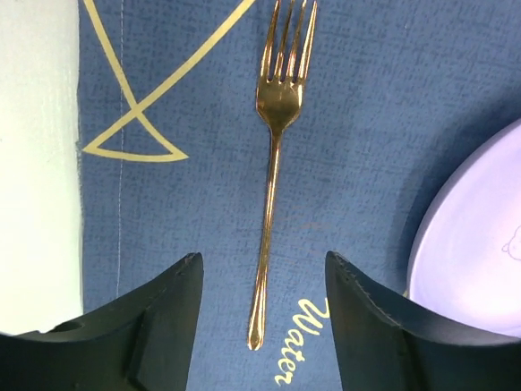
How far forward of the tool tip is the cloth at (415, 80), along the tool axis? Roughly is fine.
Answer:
9 centimetres
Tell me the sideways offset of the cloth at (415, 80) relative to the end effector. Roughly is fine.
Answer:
Right: 8 centimetres
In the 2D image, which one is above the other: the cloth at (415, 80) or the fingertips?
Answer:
The cloth at (415, 80)
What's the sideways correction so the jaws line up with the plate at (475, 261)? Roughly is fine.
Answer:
Right: 14 centimetres
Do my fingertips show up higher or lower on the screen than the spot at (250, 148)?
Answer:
Lower
